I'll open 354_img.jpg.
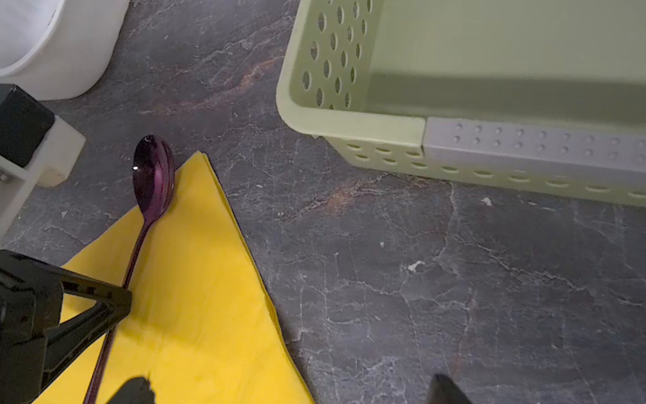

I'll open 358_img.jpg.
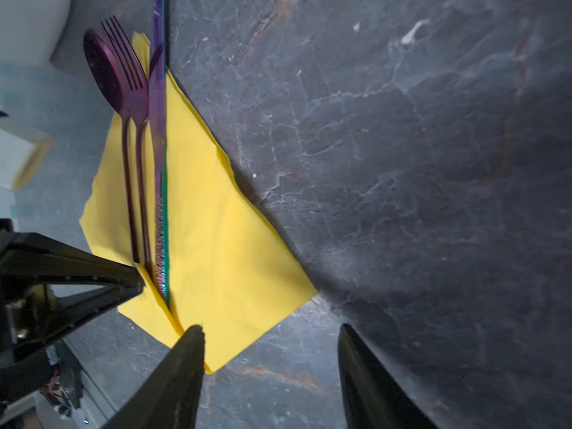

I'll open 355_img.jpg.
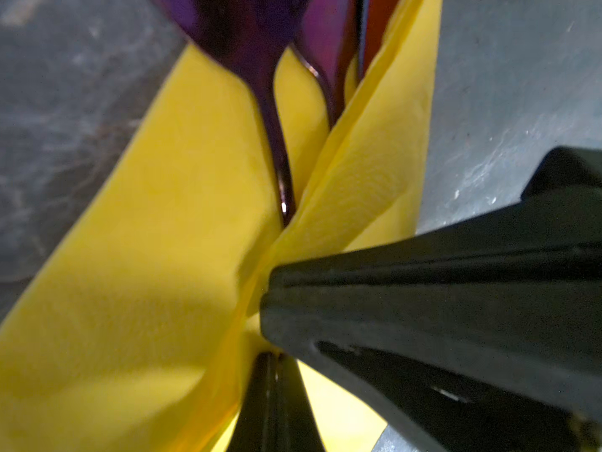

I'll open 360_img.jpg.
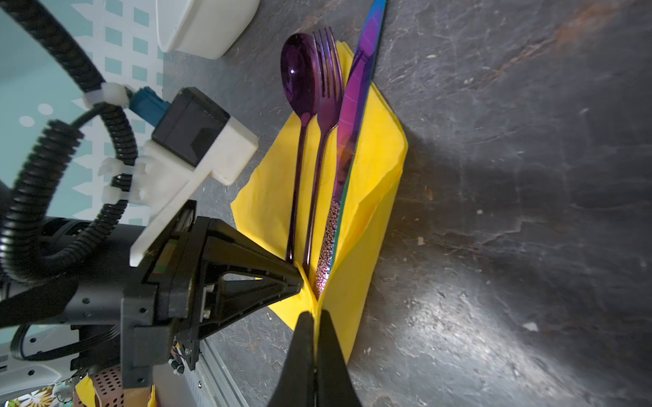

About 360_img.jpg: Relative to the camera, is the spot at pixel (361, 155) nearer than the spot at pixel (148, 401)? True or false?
true
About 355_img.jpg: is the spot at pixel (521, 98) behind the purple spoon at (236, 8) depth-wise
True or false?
true
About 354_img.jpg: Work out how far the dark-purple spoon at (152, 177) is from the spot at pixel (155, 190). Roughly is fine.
1 centimetre
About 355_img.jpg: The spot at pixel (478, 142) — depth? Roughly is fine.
14 centimetres
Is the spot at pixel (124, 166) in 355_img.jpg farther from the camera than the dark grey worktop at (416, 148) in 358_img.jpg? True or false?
false
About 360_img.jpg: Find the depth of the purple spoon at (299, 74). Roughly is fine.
17 centimetres
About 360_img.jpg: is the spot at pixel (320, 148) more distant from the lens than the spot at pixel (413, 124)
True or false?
true
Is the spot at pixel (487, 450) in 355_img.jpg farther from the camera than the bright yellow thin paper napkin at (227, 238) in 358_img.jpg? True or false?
false
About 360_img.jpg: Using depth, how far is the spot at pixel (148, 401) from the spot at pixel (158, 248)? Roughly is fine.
77 centimetres
